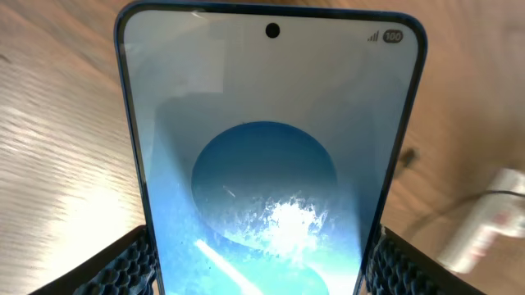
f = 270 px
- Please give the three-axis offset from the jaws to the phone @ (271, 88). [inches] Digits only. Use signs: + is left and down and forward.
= [-0.1, -2.2, -0.3]
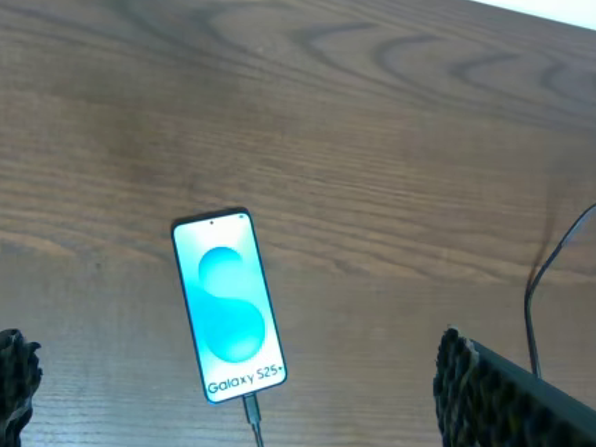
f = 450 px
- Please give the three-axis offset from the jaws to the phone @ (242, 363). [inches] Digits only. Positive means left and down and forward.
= [+0.0, +8.8, +8.6]
